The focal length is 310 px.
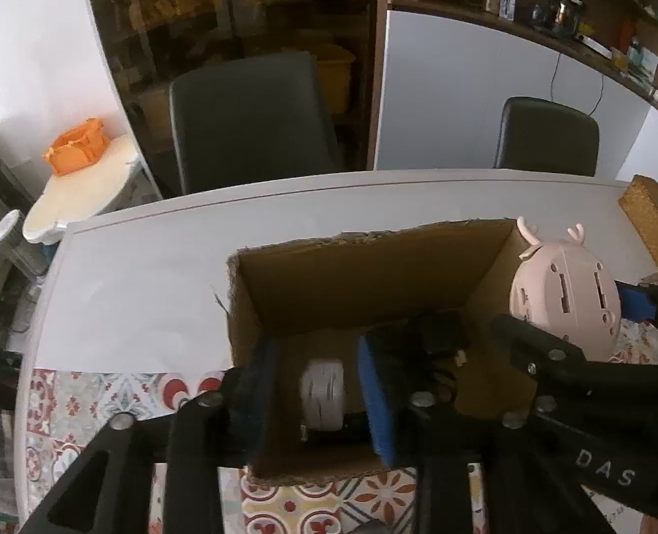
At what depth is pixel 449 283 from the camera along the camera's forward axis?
26.7cm

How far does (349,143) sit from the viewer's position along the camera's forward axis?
111.9 centimetres

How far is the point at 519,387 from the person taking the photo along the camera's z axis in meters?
0.215

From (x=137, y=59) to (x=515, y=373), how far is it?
1152mm

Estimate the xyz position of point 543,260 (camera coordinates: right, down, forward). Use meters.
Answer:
(0.096, -0.003, 0.113)

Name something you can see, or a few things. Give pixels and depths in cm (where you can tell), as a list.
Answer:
- patterned tiled cloth [291,524]: 20.6 cm
- white plug adapter [322,395]
- white table [131,285]: 35.4 cm
- open cardboard box [370,270]: 23.2 cm

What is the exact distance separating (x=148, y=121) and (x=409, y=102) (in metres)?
0.875

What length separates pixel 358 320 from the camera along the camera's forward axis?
0.979 ft

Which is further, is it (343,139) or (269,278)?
(343,139)

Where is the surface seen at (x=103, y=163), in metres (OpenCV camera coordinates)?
(-0.930, -0.432, 0.964)

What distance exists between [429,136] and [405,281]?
2.770 feet

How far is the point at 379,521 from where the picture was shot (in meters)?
0.197

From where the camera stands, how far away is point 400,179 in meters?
0.473

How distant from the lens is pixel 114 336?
12.24 inches

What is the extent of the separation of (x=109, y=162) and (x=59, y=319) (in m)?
0.962

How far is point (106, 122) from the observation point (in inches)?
40.29

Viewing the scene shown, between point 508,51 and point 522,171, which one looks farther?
point 508,51
